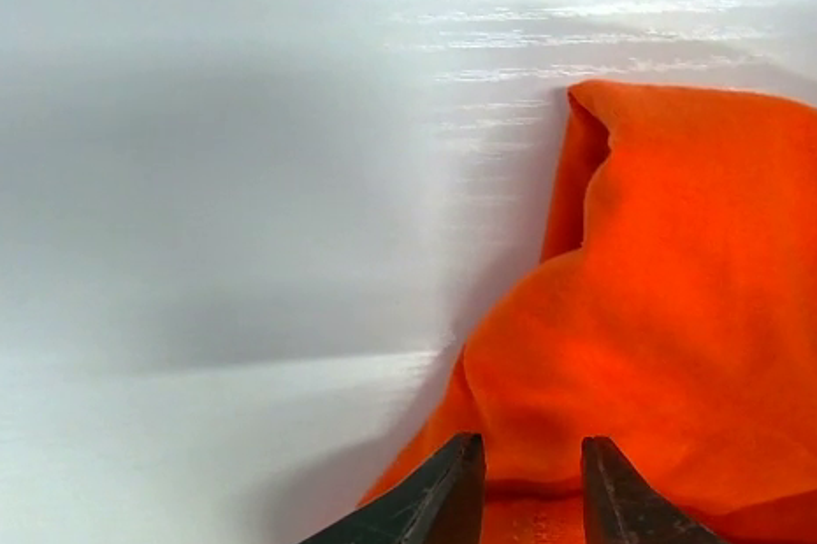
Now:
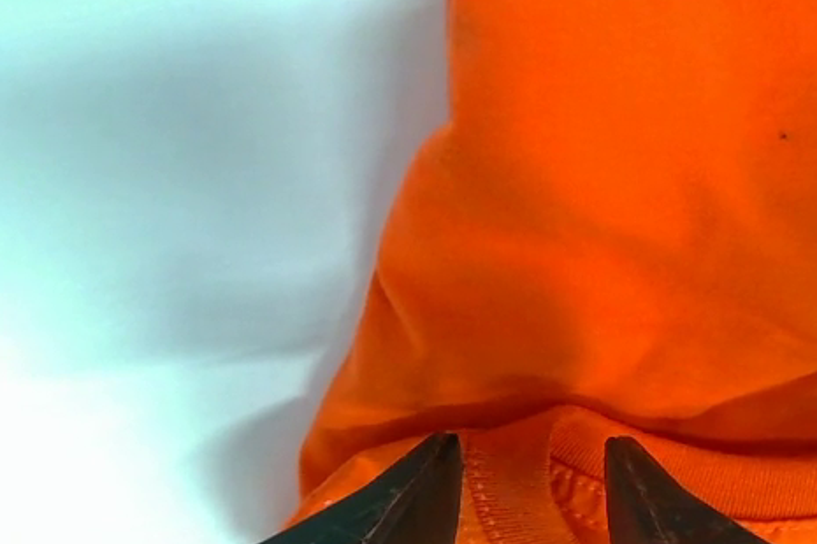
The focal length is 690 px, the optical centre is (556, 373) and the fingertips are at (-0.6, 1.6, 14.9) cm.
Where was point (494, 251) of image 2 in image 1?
[583, 355]
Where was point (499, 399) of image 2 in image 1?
[556, 482]
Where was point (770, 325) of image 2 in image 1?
[796, 443]
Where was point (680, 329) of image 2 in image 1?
[720, 440]
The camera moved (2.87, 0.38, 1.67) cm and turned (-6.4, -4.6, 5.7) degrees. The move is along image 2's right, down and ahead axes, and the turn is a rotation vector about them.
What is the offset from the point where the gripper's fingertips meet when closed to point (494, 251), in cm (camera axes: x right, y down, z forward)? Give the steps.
Match in image 1: (583, 355)
Lens distortion: small
Without the rotation = (583, 355) rotated by (6.4, 4.6, -5.7) degrees = (633, 272)
Shift in x = 633 - 494 = 139 px
Pixels from centre = 633 - 556 = 77 px
Depth = (focal length * move right - pixels from centre * move ahead) / shift = (690 * 2.87 - 77 * 1.67) / 139 = (1980.3 - 128.59) / 139 = 1851.71 / 139 = 13.3 cm
Right of the camera = (x - centre x) * depth / focal length = (494 - 556) * 13.3 / 690 = -1.2 cm
Down from the camera = (y - centre y) * depth / focal length = (251 - 373) * 13.3 / 690 = -2.4 cm
Offset = (right, down, depth) - fingertips = (-1.2, -2.4, 13.3) - (-0.6, 1.6, 14.9) = (-0.6, -4.0, -1.6) cm
Would the fingertips close on that exact spot? no
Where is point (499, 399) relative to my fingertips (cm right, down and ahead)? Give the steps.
Match in image 1: (556, 482)
Lens distortion: small
Without the rotation = (556, 482) rotated by (6.4, 4.6, -5.7) degrees = (618, 401)
Shift in x = 618 - 499 = 119 px
Pixels from centre = 618 - 556 = 62 px
Depth = (focal length * move right - pixels from centre * move ahead) / shift = (690 * 2.87 - 62 * 1.67) / 119 = (1980.3 - 103.54) / 119 = 1876.76 / 119 = 15.8 cm
Right of the camera = (x - centre x) * depth / focal length = (499 - 556) * 15.8 / 690 = -1.3 cm
Down from the camera = (y - centre y) * depth / focal length = (399 - 373) * 15.8 / 690 = 0.6 cm
Offset = (right, down, depth) - fingertips = (-1.3, 0.6, 15.8) - (-0.6, 1.6, 14.9) = (-0.7, -1.0, 0.9) cm
Would the fingertips close on that exact spot? maybe
